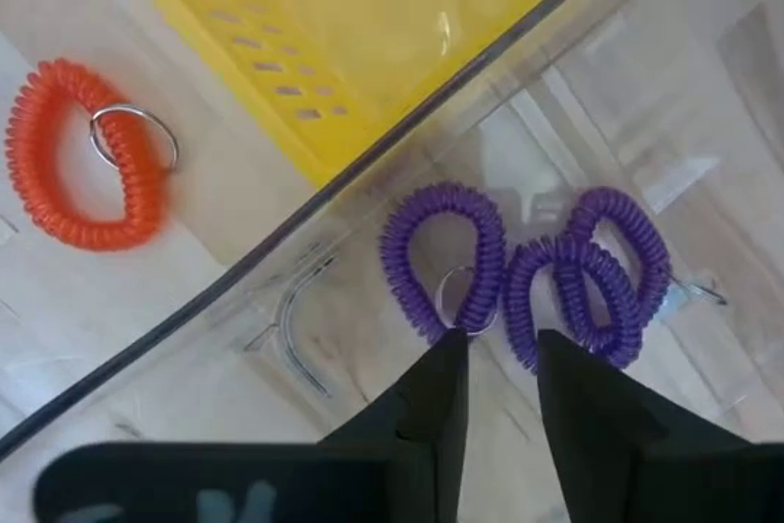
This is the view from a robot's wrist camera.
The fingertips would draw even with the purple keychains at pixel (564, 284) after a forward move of 5 centimetres.
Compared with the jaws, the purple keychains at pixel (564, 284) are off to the right.
